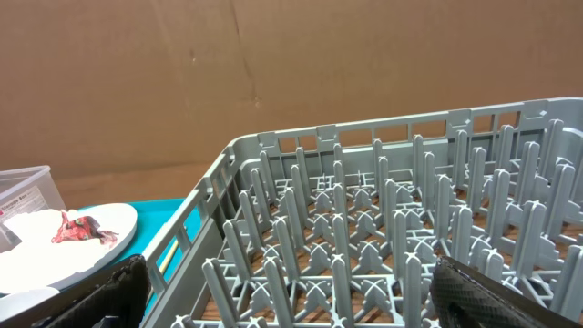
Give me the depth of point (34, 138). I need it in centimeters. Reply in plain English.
Point (34, 138) sits 72.9 centimeters from the camera.
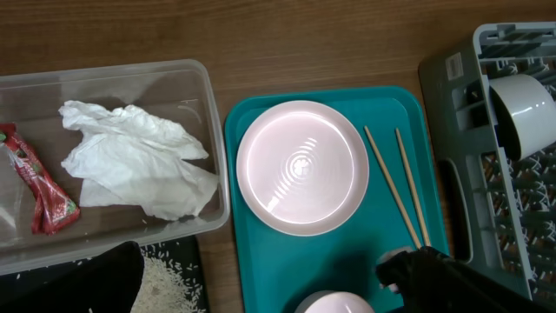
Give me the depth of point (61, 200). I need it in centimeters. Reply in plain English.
Point (61, 200) sits 33.5 centimeters from the camera.
